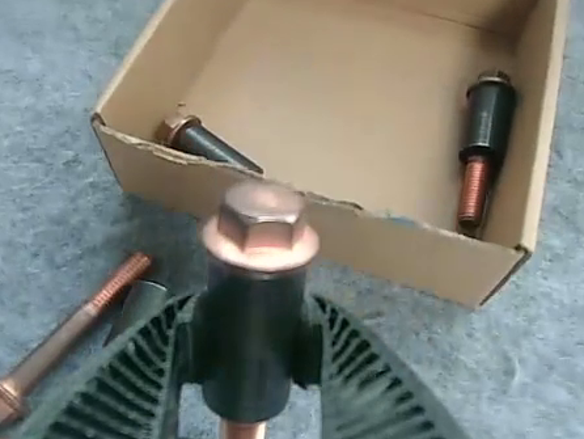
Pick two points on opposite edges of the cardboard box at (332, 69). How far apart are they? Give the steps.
Physical size ≈ 15.1 cm
Opposite edges: (157, 12), (549, 141)
Size in pixels = √((549 - 157)² + (141 - 12)²) = 413 px
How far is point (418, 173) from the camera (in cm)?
25.3
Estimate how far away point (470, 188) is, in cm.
23.8
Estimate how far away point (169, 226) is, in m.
0.240
